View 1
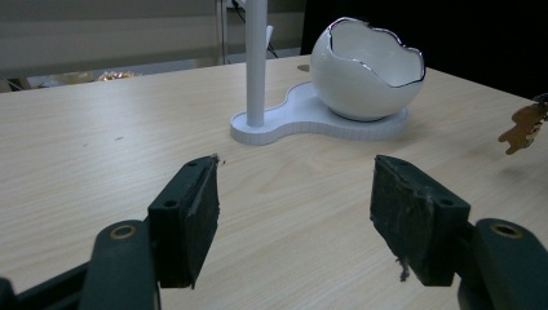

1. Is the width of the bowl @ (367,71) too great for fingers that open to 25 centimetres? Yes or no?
no
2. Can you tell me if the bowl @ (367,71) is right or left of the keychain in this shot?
left
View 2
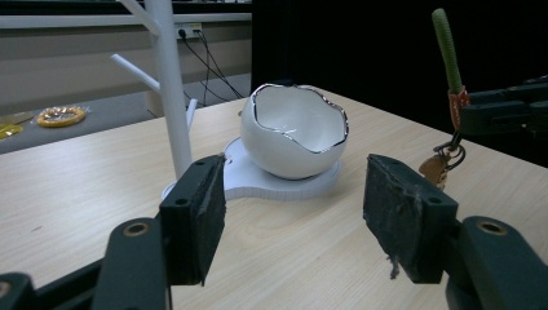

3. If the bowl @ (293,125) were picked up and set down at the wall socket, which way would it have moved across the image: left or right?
left
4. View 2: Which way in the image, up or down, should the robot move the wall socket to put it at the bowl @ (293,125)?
down
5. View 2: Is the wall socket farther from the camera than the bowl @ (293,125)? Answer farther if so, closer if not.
farther
